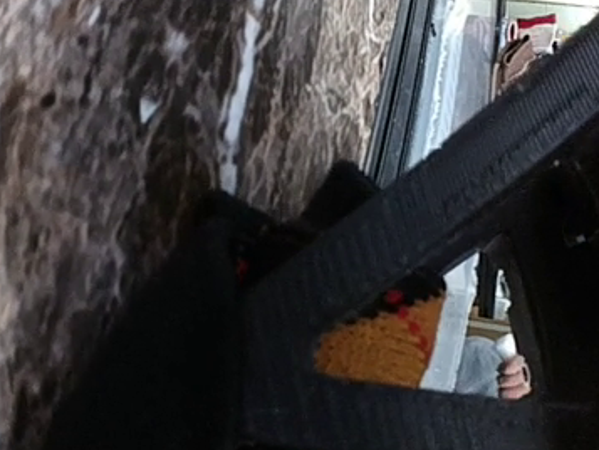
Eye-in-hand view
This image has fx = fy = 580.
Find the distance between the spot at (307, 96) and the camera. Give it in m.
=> It's 0.129 metres away.
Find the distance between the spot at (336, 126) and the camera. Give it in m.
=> It's 0.148 metres away.
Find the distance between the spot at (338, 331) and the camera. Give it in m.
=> It's 0.074 metres away.
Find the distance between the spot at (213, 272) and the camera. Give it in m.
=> It's 0.077 metres away.
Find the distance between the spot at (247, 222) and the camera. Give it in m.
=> It's 0.091 metres away.
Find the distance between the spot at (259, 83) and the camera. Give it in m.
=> It's 0.105 metres away.
